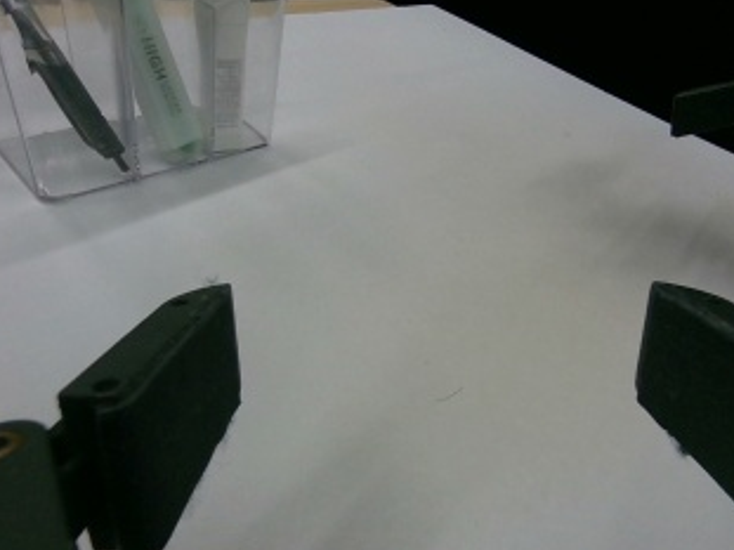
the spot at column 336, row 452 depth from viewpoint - 7 inches
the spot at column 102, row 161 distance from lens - 10 inches
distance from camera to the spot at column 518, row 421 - 8 inches
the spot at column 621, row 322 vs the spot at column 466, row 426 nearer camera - the spot at column 466, row 426
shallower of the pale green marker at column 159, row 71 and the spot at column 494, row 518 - the spot at column 494, row 518
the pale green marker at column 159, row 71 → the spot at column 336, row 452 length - 7 inches
